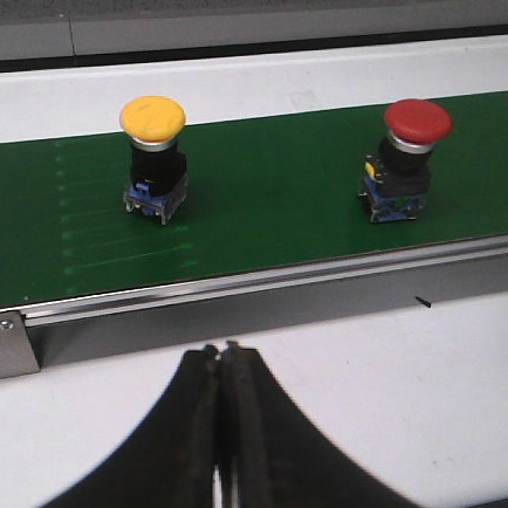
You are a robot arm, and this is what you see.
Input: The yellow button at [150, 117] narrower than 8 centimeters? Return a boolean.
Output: True
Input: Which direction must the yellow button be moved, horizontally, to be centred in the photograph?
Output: Right.
